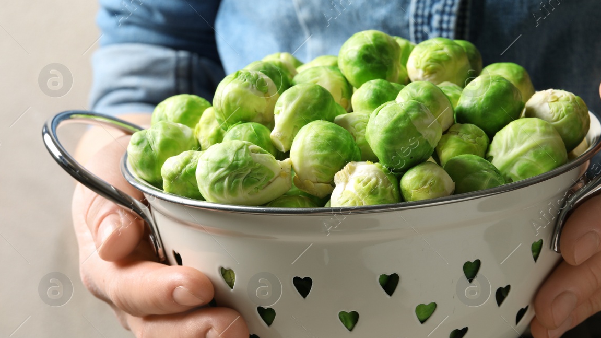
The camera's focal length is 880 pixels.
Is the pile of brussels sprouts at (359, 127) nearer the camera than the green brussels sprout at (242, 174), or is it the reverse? green brussels sprout
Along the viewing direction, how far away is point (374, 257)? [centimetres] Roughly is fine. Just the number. 32
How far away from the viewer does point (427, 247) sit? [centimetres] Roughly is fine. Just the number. 32
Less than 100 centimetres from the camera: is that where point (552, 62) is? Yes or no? Yes
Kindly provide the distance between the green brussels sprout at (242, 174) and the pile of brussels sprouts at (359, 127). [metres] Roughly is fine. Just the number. 0.07
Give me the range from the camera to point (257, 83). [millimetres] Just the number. 386
